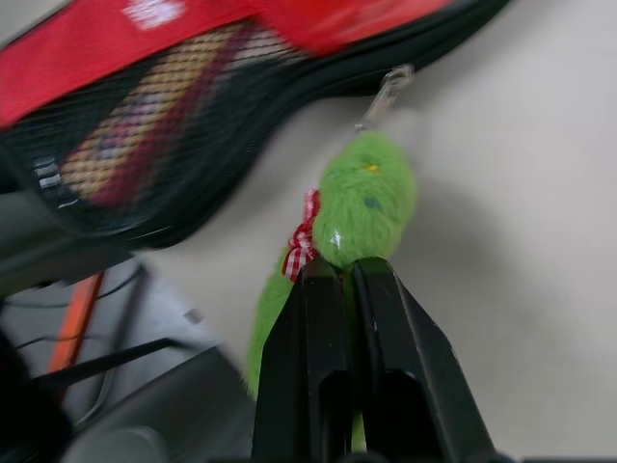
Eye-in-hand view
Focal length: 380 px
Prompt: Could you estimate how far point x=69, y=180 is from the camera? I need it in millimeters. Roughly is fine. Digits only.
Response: 167

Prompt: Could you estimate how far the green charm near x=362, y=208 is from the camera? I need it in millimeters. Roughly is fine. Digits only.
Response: 95

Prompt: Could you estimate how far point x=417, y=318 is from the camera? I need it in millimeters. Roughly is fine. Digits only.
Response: 70

